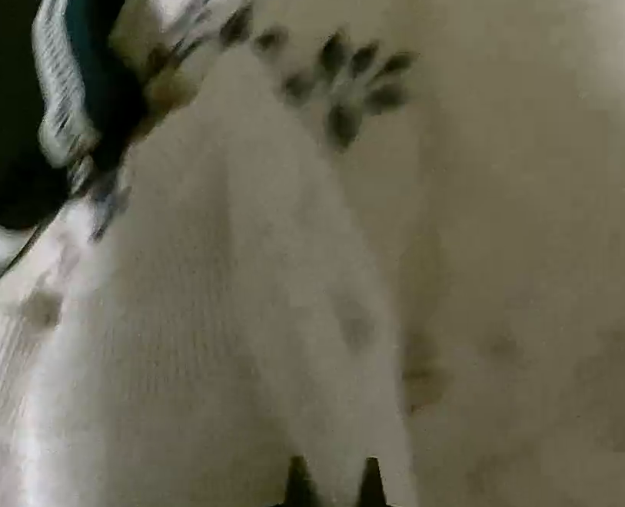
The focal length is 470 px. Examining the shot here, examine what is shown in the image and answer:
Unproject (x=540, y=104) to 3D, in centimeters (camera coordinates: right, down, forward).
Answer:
(9.2, -6.6, 17.5)

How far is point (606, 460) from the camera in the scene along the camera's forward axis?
13.7cm

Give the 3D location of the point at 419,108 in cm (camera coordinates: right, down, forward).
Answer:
(4.5, -6.4, 19.4)

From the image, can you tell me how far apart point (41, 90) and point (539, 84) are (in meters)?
0.250

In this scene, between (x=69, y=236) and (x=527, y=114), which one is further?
(x=69, y=236)

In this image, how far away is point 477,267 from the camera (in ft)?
0.565

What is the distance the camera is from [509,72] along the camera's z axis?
0.182 metres

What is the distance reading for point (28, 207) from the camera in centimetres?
25.2

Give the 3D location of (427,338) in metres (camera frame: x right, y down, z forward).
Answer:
(0.043, 0.031, 0.173)

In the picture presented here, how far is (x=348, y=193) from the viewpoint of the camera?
0.198m

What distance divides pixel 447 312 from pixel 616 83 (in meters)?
0.126

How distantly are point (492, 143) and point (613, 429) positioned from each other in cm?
12.0

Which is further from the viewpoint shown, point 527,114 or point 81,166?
point 81,166

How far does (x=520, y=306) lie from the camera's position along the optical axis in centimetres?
16.3

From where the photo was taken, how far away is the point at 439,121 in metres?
0.190

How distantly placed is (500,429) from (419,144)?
118mm

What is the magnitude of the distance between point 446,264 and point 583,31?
0.130 meters

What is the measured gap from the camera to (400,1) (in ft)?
0.685

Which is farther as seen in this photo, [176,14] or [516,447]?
[176,14]

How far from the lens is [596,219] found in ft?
0.518

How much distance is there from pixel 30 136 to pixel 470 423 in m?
0.262
